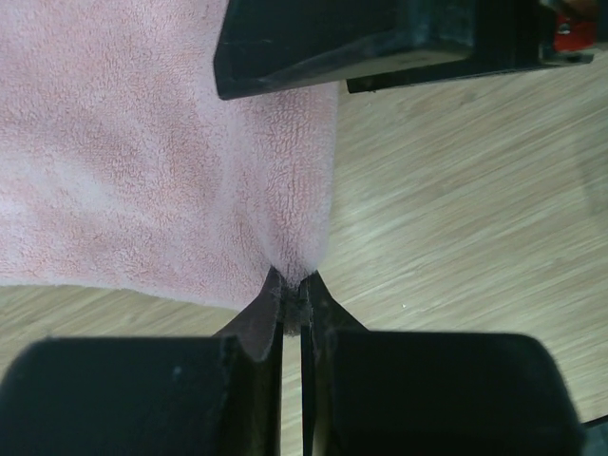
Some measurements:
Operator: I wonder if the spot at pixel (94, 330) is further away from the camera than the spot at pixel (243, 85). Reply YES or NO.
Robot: YES.
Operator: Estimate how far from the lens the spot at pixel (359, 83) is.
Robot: Approximately 159 mm.
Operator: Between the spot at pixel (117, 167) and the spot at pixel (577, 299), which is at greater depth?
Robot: The spot at pixel (577, 299).
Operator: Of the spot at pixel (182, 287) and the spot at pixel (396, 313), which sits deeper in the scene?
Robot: The spot at pixel (396, 313) is further.
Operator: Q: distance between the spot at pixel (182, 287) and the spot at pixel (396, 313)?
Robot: 127 mm or so.
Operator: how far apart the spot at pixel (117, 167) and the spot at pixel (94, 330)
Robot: roughly 120 mm
